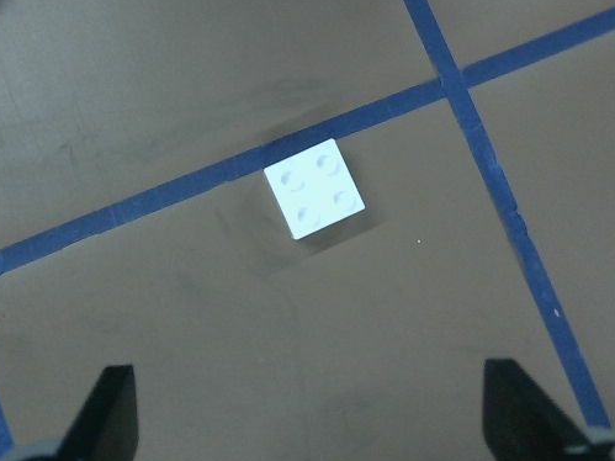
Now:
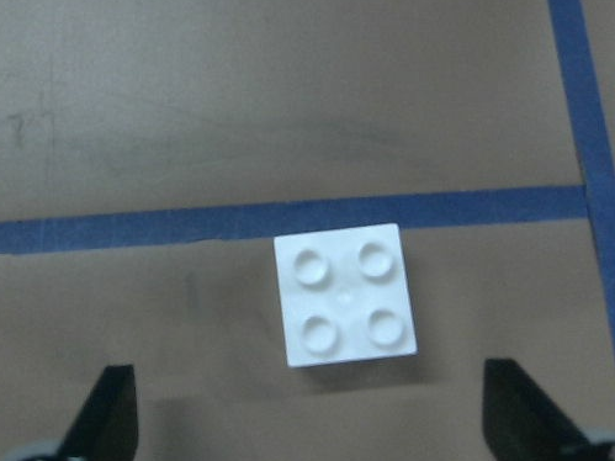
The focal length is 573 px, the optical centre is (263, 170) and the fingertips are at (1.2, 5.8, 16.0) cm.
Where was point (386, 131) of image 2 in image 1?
[309, 81]
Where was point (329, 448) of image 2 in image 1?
[332, 281]
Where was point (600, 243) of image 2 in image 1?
[457, 110]
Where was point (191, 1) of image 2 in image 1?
[155, 33]
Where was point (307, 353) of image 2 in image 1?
[304, 229]
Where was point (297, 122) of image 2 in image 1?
[252, 92]
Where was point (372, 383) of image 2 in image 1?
[345, 237]
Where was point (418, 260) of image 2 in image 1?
[352, 155]
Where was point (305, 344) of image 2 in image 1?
[301, 225]
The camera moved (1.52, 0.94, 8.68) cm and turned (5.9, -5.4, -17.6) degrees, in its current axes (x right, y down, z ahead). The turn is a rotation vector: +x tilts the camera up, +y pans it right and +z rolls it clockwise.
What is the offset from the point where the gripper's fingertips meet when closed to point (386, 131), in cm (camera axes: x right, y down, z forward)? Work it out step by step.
Same point in image 1: (309, 81)
Lens distortion: small
With the camera's turn undone = (309, 81) rotated by (-5.9, 5.4, 17.6) degrees = (378, 165)
Parallax in y = 165 - 131 = 34 px
Pixels from centre = 165 - 170 = -5 px
Depth = (focal length * move down - pixels from centre * move ahead) / parallax = (573 * 0.94 - (-5) * 8.68) / 34 = (538.62 - (-43.4)) / 34 = 582.02 / 34 = 17.1 cm
Right of the camera = (x - centre x) * depth / focal length = (386 - 263) * 17.1 / 573 = 3.7 cm
Down from the camera = (y - centre y) * depth / focal length = (131 - 170) * 17.1 / 573 = -1.2 cm
From the fingertips = (right, down, depth) - fingertips = (3.7, -1.2, 17.1) - (1.2, 5.8, 16.0) = (2.5, -7.0, 1.1) cm
Between the fingers? no
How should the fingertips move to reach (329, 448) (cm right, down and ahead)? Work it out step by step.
Same point in image 1: (332, 281)
Lens distortion: small
With the camera's turn undone = (332, 281) rotated by (-5.9, 5.4, 17.6) degrees = (342, 370)
Parallax in y = 370 - 448 = -78 px
Pixels from centre = 370 - 170 = 200 px
Depth = (focal length * move down - pixels from centre * move ahead) / parallax = (573 * 0.94 - 200 * 8.68) / (-78) = (538.62 - 1736) / (-78) = -1197.38 / (-78) = 15.4 cm
Right of the camera = (x - centre x) * depth / focal length = (329 - 263) * 15.4 / 573 = 1.8 cm
Down from the camera = (y - centre y) * depth / focal length = (448 - 170) * 15.4 / 573 = 7.5 cm
From the fingertips = (right, down, depth) - fingertips = (1.8, 7.5, 15.4) - (1.2, 5.8, 16.0) = (0.6, 1.7, -0.6) cm
Between the fingers? maybe
